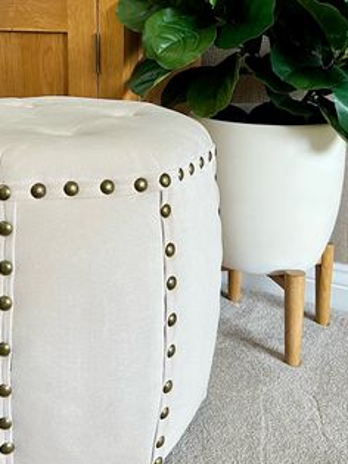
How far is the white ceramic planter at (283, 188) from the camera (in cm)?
121.0
